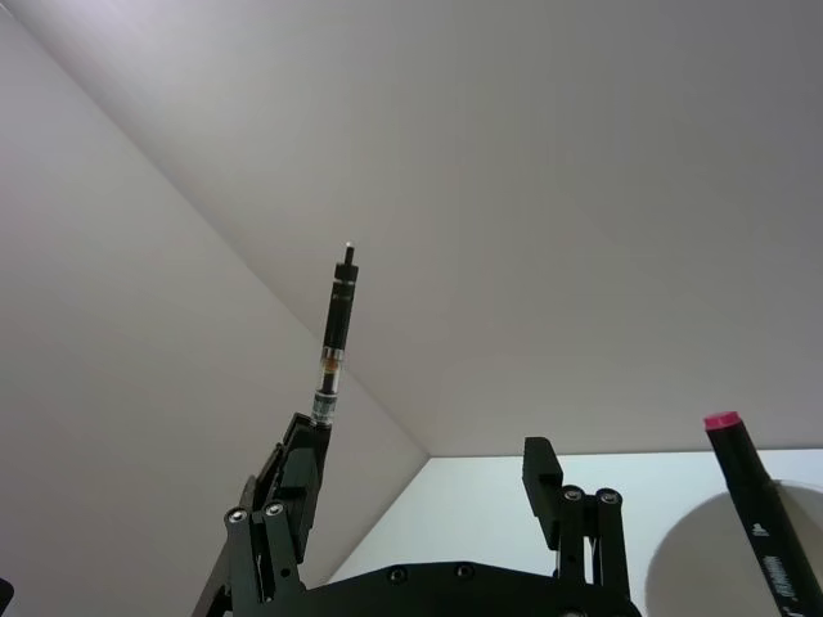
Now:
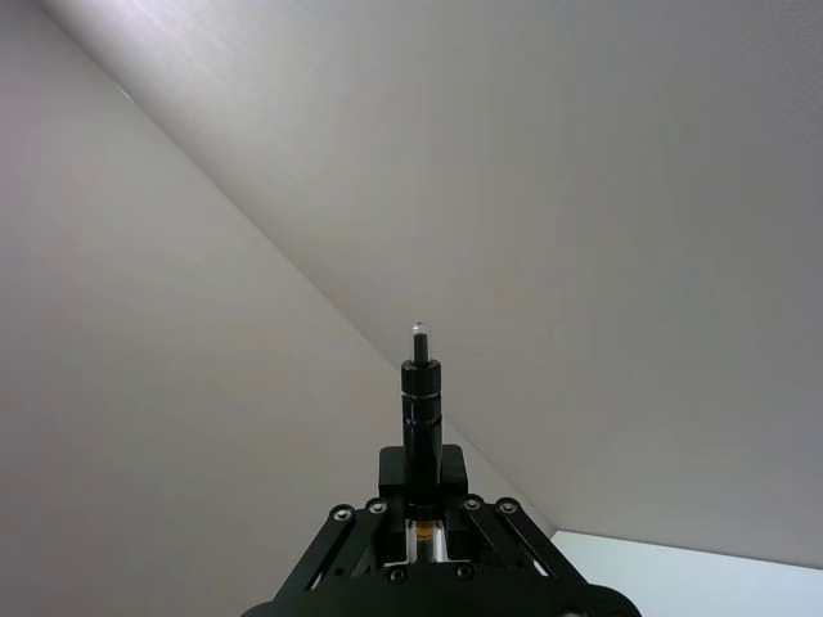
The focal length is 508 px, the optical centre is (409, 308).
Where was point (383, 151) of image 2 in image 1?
[305, 123]
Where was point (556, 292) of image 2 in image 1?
[436, 250]
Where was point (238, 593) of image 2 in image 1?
[146, 513]
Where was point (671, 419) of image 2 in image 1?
[515, 350]
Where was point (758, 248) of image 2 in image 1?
[561, 224]
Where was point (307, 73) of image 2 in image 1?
[241, 47]
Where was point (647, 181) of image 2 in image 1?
[497, 173]
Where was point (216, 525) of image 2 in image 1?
[125, 453]
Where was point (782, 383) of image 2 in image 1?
[578, 319]
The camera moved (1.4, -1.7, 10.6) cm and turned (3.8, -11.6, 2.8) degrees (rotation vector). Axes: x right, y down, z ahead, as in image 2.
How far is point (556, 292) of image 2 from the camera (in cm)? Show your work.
Match in image 1: (436, 250)
Lens distortion: small
Corrected for the turn = (436, 250) rotated by (-3.8, 11.6, -2.8) degrees = (539, 279)
Parallax in x = 539 − 556 = -17 px
Pixels from centre = 539 − 409 = 130 px
Depth = (focal length × move right − pixels from centre × move ahead) ÷ parallax = (508 × 1.4 − 130 × 10.6) ÷ (-17) = (711.2 − 1378) ÷ (-17) = -666.8 ÷ (-17) = 39.2 cm
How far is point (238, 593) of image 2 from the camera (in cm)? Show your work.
Match in image 1: (146, 513)
Lens distortion: small
Corrected for the turn = (146, 513) rotated by (-3.8, 11.6, -2.8) degrees = (270, 545)
Parallax in y = 545 − 593 = -48 px
Pixels from centre = 545 − 308 = 237 px
Depth = (focal length × move down − pixels from centre × move ahead) ÷ parallax = (508 × (-1.7) − 237 × 10.6) ÷ (-48) = (-863.6 − 2512.2) ÷ (-48) = -3375.8 ÷ (-48) = 70.3 cm
